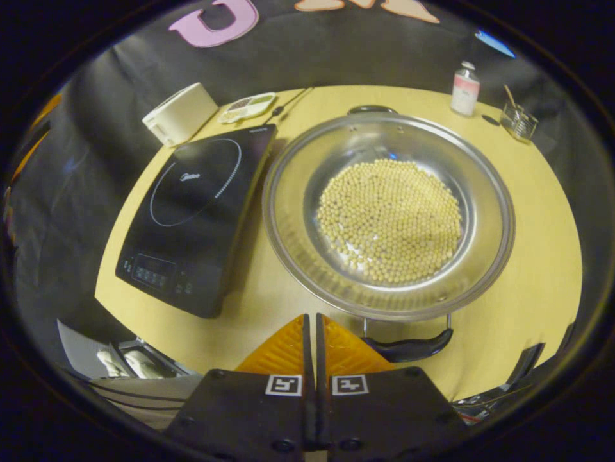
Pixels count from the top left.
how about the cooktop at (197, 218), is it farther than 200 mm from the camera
Yes.
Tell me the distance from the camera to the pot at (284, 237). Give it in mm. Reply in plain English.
Its depth is about 194 mm.
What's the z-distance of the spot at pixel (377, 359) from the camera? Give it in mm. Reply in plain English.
Close to 81 mm.
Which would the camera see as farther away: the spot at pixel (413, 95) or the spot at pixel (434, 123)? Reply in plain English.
The spot at pixel (413, 95) is further away.
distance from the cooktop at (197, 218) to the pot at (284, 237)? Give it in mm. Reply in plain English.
134 mm or so.
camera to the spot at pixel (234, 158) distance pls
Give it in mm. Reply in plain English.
285 mm or so.
